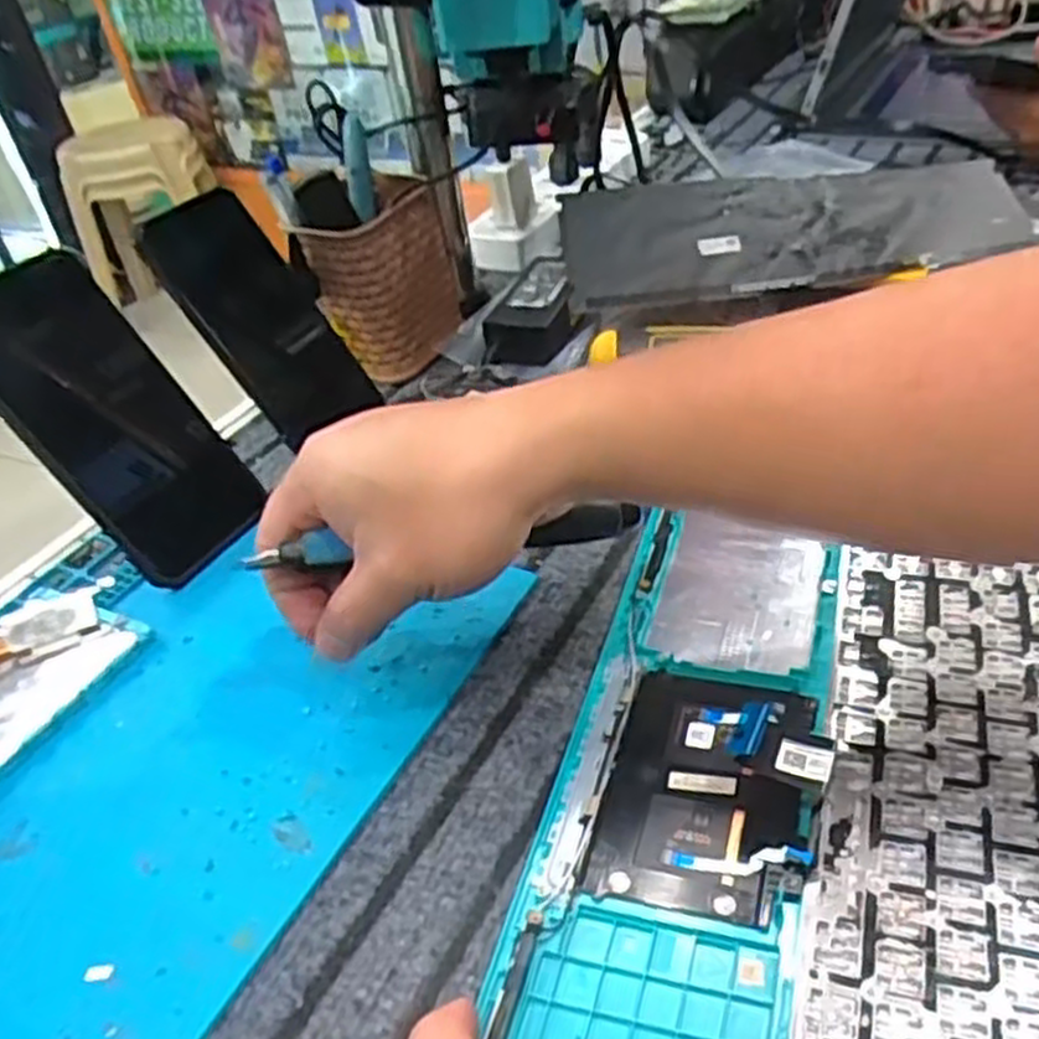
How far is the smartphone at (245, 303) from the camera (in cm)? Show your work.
Edge pixels: (174, 207), (341, 420)
True size parallel to the image plane ≈ 15.8 cm
Size in the image = √((341 − 174)² + (420 − 207)²) = 271 px
Focal length ≈ 940 px
Depth = focal length × true size ÷ size in the image = 940 × 15.8 ÷ 271 = 54.8 cm
